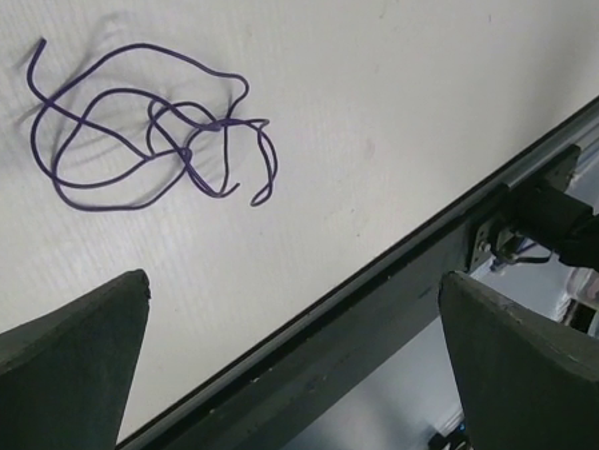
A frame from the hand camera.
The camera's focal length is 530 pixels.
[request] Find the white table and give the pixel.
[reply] (402,0)
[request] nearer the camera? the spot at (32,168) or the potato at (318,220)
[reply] I can't find the potato in this picture.
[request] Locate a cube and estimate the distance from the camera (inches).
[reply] This photo doesn't show any cube.
